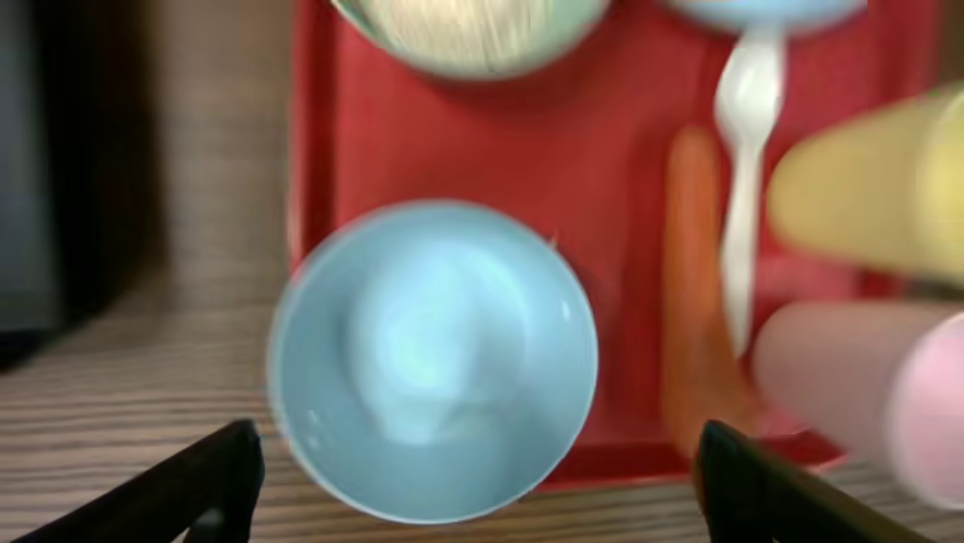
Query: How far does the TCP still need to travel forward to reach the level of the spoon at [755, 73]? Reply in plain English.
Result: To be level with the spoon at [755, 73], the gripper must still advance 17.9 cm.
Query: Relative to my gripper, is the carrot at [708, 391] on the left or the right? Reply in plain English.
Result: To center on the carrot at [708, 391], the arm must translate right.
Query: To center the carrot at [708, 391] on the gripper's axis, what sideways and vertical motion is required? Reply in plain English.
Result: To center the carrot at [708, 391] on the tool axis, the gripper moves 10.0 cm right and 6.8 cm down.
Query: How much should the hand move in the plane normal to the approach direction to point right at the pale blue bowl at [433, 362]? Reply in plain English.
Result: Aligning the claw with the pale blue bowl at [433, 362] in the gripper's frame takes 2.2 cm left and 6.3 cm down.
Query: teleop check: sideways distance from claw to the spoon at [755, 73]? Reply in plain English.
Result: Measured left/right from the fingertips, the spoon at [755, 73] sits 13.0 cm right.
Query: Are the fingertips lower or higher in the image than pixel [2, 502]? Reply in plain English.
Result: In the image, the fingertips appear higher than pixel [2, 502].
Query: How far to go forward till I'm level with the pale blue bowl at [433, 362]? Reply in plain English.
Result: Ignoring sideways offset, the pale blue bowl at [433, 362] is ahead of the fingertips along the tool axis by 11.2 cm.
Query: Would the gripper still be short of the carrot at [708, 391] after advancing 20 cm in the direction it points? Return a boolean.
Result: False
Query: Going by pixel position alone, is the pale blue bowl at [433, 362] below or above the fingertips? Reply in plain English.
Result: The pale blue bowl at [433, 362] appears above the fingertips in the picture.
